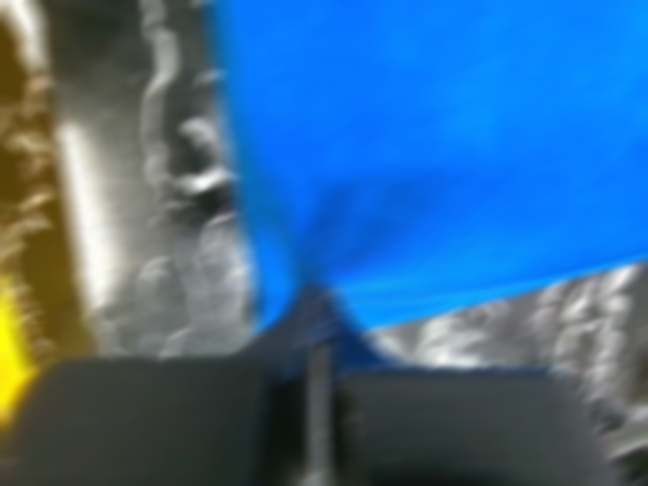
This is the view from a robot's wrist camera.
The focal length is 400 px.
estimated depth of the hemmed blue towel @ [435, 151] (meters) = 0.185
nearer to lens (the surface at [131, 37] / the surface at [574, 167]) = surface at [131, 37]
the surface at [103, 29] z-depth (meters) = 0.139
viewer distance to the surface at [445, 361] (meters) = 0.274
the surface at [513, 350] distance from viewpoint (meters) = 0.297
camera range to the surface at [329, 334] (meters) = 0.097
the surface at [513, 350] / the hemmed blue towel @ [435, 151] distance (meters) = 0.190
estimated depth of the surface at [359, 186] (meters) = 0.170
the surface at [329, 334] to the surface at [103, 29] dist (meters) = 0.134
